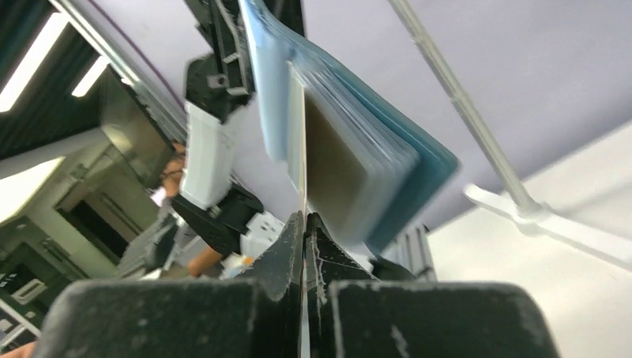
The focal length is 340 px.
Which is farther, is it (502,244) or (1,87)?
(1,87)

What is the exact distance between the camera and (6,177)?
3.56 meters

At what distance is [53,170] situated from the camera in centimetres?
434.9

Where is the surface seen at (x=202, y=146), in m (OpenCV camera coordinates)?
(-0.146, -0.042, 0.437)

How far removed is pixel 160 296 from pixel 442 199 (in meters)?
0.79

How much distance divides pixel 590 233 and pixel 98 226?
552.6 cm

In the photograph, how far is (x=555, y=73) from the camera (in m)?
0.63

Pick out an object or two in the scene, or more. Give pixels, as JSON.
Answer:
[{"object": "credit card", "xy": [297, 140]}]

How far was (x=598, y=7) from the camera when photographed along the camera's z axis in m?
0.58

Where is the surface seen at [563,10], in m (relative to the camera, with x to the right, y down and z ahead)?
(0.422, -0.287, 0.586)

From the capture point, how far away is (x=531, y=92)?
64.6 cm

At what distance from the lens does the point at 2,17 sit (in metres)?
2.33

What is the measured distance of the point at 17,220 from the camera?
4.30 meters

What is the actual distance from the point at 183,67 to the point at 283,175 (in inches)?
12.76

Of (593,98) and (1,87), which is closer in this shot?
(593,98)

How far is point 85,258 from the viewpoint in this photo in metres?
4.64

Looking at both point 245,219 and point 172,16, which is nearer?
point 245,219

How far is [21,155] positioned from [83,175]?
856 mm
